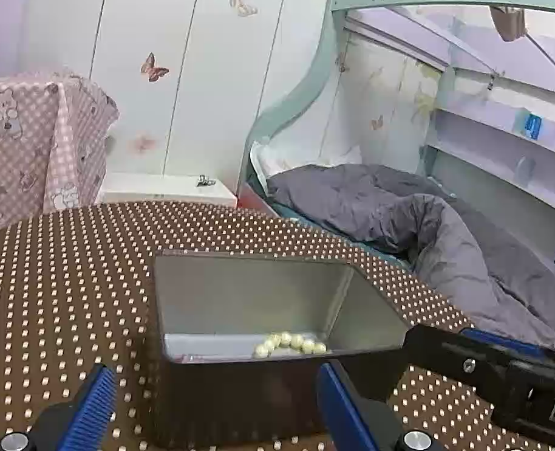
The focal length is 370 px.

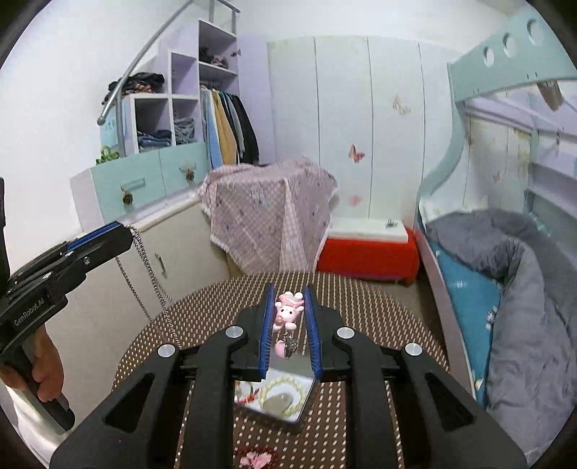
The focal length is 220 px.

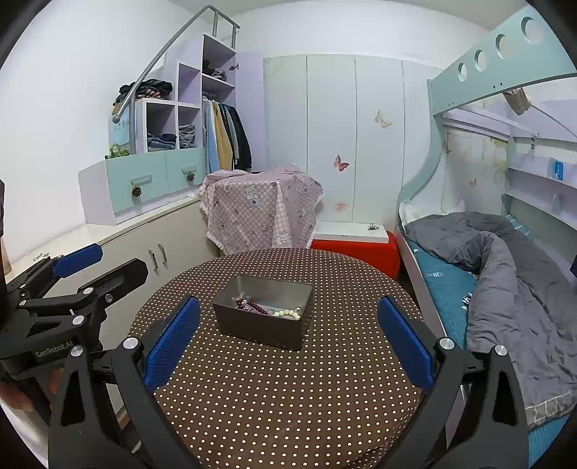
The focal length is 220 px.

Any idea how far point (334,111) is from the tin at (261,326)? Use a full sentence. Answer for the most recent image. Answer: From point (334,111) to the tin at (261,326) it is 66.6 inches.
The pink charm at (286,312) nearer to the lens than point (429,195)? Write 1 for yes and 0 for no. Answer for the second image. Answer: 1
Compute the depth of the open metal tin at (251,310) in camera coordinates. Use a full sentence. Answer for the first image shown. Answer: The z-distance from the camera to the open metal tin at (251,310) is 10.0 inches.
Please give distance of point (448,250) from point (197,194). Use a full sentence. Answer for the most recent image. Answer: Going straight from point (448,250) to point (197,194) covers 57.4 inches.
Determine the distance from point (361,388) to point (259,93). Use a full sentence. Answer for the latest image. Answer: As the crow flies, point (361,388) to point (259,93) is 74.7 inches.
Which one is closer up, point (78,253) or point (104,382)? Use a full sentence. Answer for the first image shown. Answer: Between point (78,253) and point (104,382), the lens is nearest to point (104,382).
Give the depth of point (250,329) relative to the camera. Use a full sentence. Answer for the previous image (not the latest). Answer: Looking through the camera, point (250,329) is about 3.2 inches away.
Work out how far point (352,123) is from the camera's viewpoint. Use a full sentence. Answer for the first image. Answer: Measured from the camera, point (352,123) is 76.4 inches away.
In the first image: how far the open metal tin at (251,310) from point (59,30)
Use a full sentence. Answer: The 3D distance between the open metal tin at (251,310) and point (59,30) comes to 61.9 inches.
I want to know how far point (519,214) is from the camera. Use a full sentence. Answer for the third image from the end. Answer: From the lens, point (519,214) is about 62.6 inches away.
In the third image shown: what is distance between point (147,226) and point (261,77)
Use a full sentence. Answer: Measured point to point, point (147,226) and point (261,77) are 57.2 inches apart.
